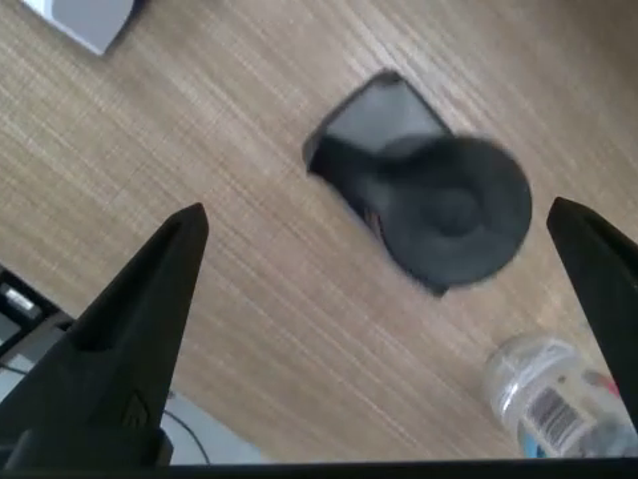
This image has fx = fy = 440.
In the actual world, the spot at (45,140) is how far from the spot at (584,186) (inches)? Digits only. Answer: 11
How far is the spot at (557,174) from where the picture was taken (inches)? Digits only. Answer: 9
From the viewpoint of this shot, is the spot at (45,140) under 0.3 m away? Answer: Yes
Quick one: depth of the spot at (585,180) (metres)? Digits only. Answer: 0.22
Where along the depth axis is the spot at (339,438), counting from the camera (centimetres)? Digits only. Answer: 25
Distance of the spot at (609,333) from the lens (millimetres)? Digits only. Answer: 91
